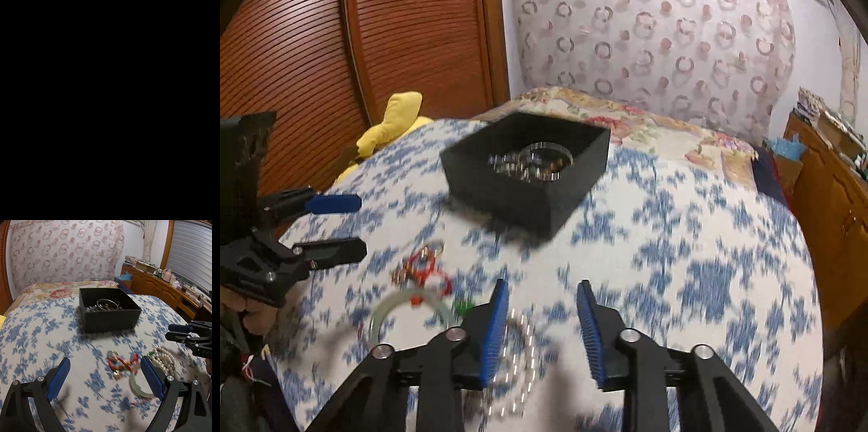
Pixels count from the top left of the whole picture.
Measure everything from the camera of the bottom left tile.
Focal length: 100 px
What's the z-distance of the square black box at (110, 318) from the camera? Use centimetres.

20.3 centimetres

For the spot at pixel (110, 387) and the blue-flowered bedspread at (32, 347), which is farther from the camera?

The blue-flowered bedspread at (32, 347)

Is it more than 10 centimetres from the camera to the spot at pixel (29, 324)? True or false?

True

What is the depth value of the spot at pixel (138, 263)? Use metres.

1.550 metres

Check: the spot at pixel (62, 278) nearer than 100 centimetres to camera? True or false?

False

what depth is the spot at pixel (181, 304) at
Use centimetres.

102.4 centimetres

